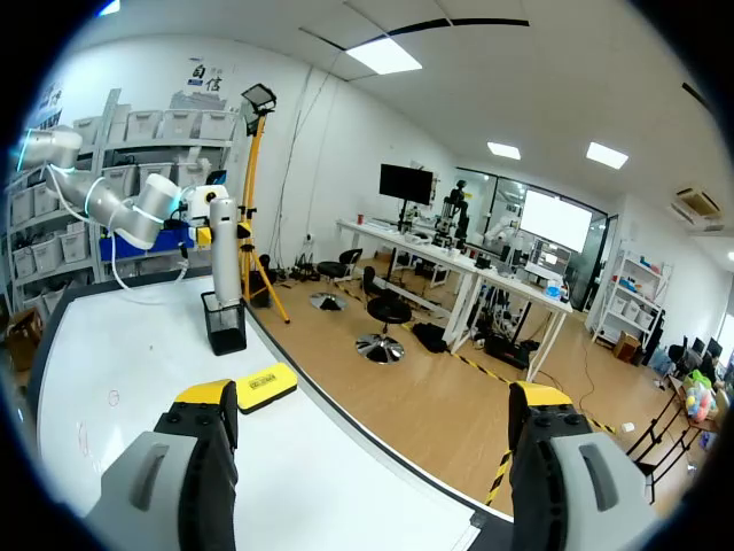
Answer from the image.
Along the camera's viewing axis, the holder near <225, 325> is 0.4 m out.
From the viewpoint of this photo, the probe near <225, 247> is 0.3 m away.
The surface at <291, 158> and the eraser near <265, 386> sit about 2.7 m from each other.
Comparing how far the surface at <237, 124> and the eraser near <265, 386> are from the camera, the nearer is the eraser near <265, 386>.
